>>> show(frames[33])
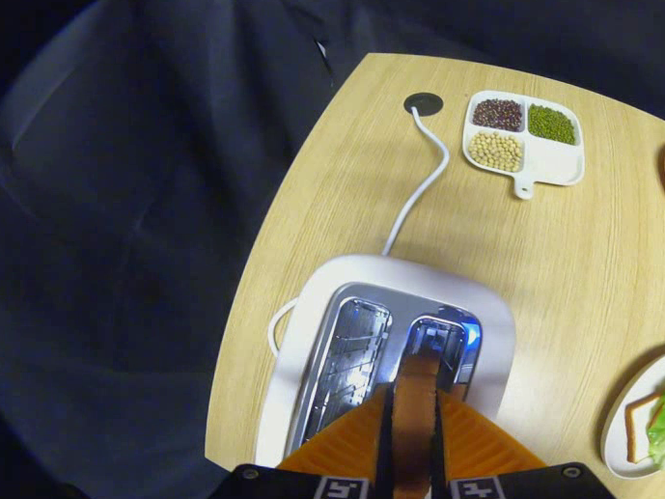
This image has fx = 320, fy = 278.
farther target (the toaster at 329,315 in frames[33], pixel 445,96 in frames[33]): pixel 445,96 in frames[33]
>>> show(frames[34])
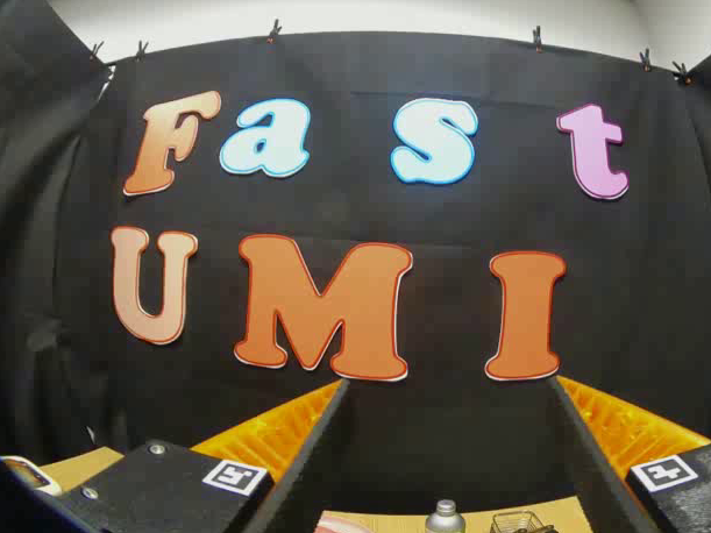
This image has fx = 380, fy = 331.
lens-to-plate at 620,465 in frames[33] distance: 15 cm
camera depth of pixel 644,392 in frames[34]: 60 cm
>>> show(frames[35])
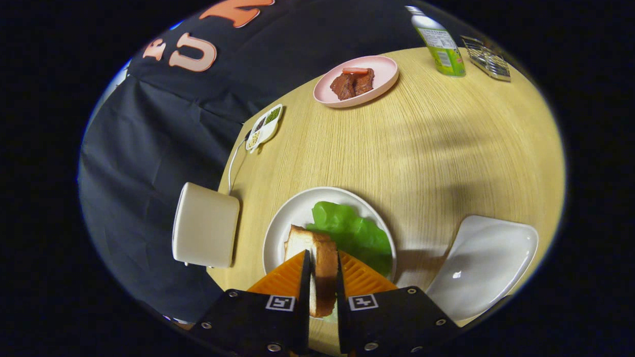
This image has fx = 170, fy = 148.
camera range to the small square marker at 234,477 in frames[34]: 8 cm
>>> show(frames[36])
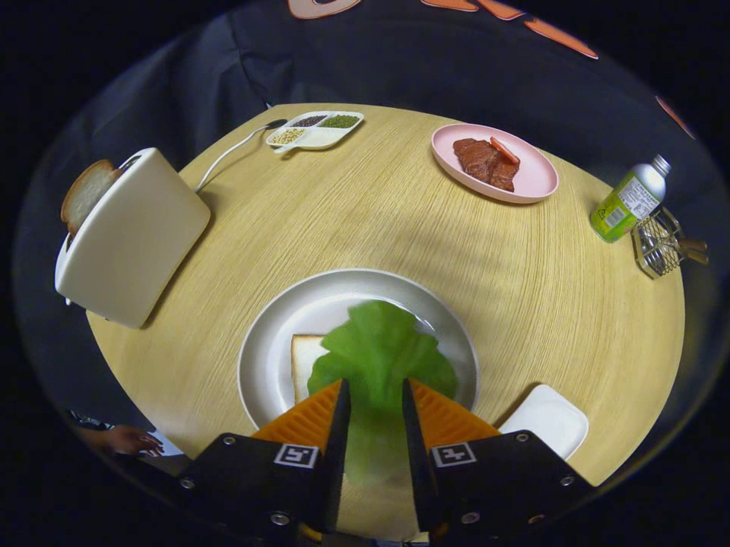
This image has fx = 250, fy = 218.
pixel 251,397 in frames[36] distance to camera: 18 cm
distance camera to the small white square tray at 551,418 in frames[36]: 15 cm
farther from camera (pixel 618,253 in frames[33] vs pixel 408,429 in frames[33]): pixel 618,253 in frames[33]
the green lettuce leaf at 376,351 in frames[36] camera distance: 17 cm
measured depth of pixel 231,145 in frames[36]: 43 cm
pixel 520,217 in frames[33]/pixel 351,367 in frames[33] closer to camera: pixel 351,367 in frames[33]
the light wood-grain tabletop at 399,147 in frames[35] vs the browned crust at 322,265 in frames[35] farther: the light wood-grain tabletop
